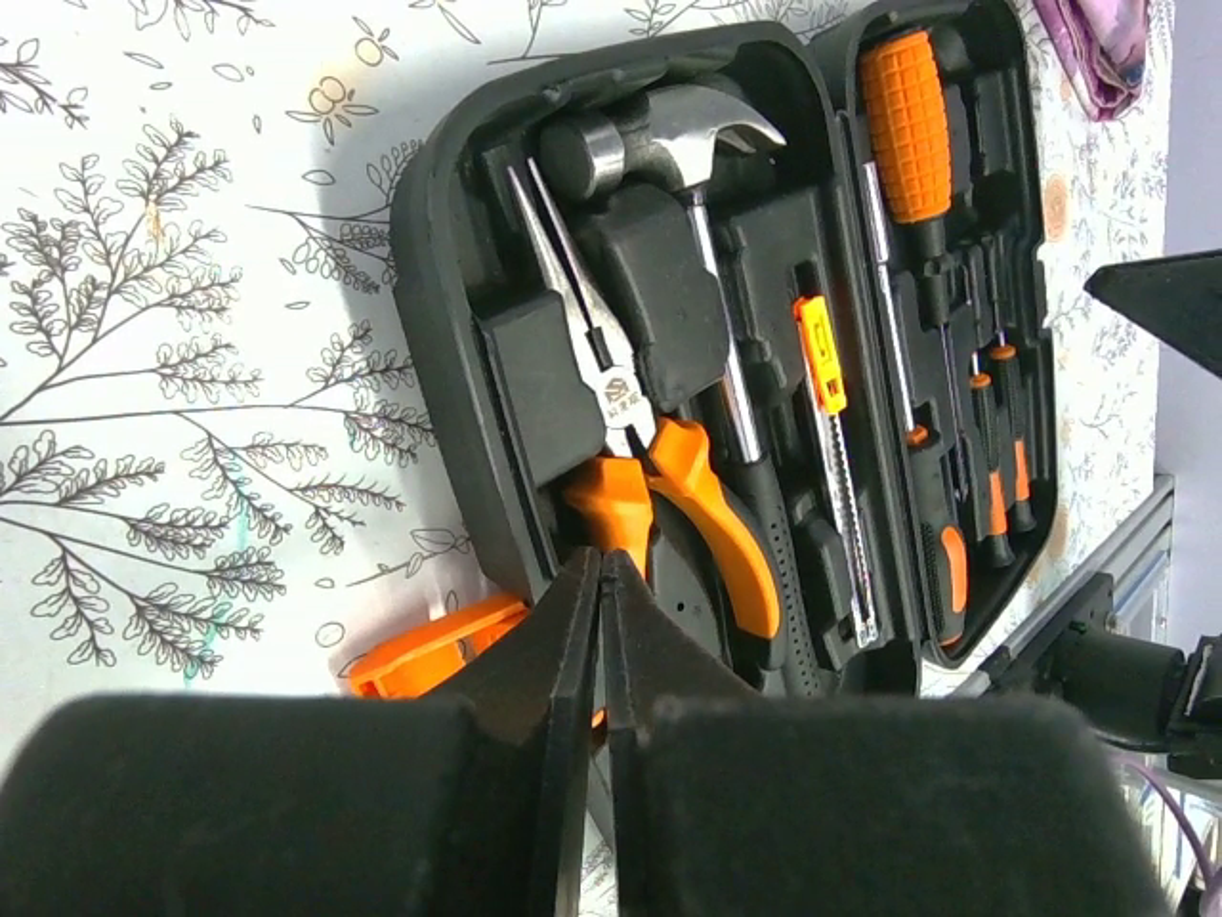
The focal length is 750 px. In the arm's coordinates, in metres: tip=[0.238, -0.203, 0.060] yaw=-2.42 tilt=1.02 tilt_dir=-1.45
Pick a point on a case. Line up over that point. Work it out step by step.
Case: at (510, 405)
Where the gripper would land: (521, 542)
Error right in the picture ≈ -0.005 m
Error up in the picture ≈ 0.031 m
Picture right, in the arm's axes = (cos(yaw), sin(yaw)) = (cos(-2.42), sin(-2.42)) = (-0.751, -0.661)
Picture up, in the arm's axes = (-sin(yaw), cos(yaw)) = (0.661, -0.751)
Move = error right × picture right + error up × picture up = -0.005 × (-0.751, -0.661) + 0.031 × (0.661, -0.751) = (0.024, -0.020) m
Goal = tip + move = (0.238, -0.203) + (0.024, -0.020) = (0.262, -0.223) m
Distance to move = √(0.024² + (-0.020)²) = 0.031 m
Already lined up (within 0.02 m)? 0.031 ≥ 0.02, so no
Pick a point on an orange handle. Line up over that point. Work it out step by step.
Orange handle: at (905, 106)
Where the gripper would land: (521, 542)
Error right in the picture ≈ 0.157 m
Error up in the picture ≈ 0.134 m
Picture right, in the arm's axes = (cos(yaw), sin(yaw)) = (cos(-2.42), sin(-2.42)) = (-0.751, -0.661)
Picture up, in the arm's axes = (-sin(yaw), cos(yaw)) = (0.661, -0.751)
Move = error right × picture right + error up × picture up = 0.157 × (-0.751, -0.661) + 0.134 × (0.661, -0.751) = (-0.029, -0.204) m
Goal = tip + move = (0.238, -0.203) + (-0.029, -0.204) = (0.209, -0.407) m
Distance to move = √((-0.029)² + (-0.204)²) = 0.206 m
Already lined up (within 0.02 m)? 0.206 ≥ 0.02, so no
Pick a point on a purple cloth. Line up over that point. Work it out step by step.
Purple cloth: at (1096, 33)
Where the gripper would land: (521, 542)
Error right in the picture ≈ 0.385 m
Error up in the picture ≈ 0.233 m
Picture right, in the arm's axes = (cos(yaw), sin(yaw)) = (cos(-2.42), sin(-2.42)) = (-0.751, -0.661)
Picture up, in the arm's axes = (-sin(yaw), cos(yaw)) = (0.661, -0.751)
Move = error right × picture right + error up × picture up = 0.385 × (-0.751, -0.661) + 0.233 × (0.661, -0.751) = (-0.135, -0.429) m
Goal = tip + move = (0.238, -0.203) + (-0.135, -0.429) = (0.103, -0.632) m
Distance to move = √((-0.135)² + (-0.429)²) = 0.450 m
Already lined up (within 0.02 m)? 0.450 ≥ 0.02, so no
